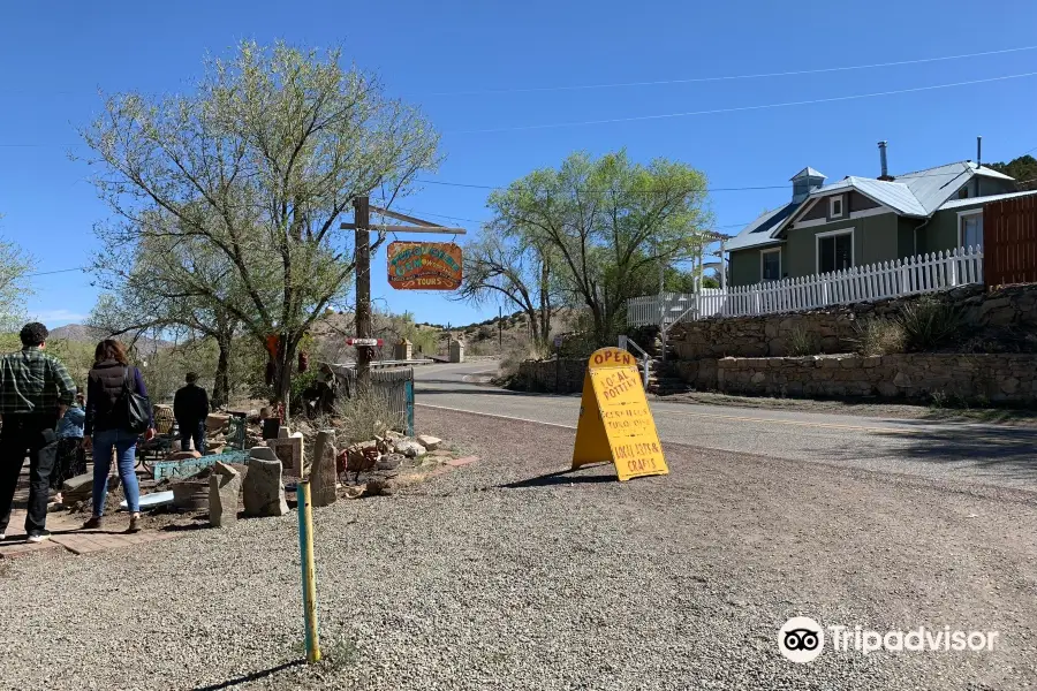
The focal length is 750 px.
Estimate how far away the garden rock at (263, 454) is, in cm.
761.3
